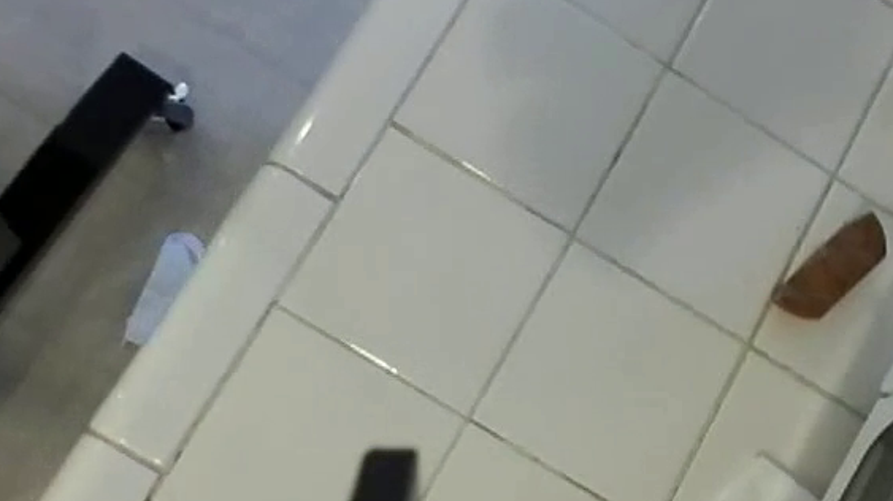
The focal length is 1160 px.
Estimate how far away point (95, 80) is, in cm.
150.3
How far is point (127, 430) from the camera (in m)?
0.546
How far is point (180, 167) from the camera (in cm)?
151.4
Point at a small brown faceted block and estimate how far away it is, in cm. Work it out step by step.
Location: (850, 254)
Edges: (789, 311), (881, 225)
Size in pixels = sqrt((881 - 789)**2 + (311 - 225)**2) = 126 px
Real size ~ 6.8 cm
Distance from the camera = focal length * real size / size in pixels = 1160 * 6.8 / 126 = 62.6 cm
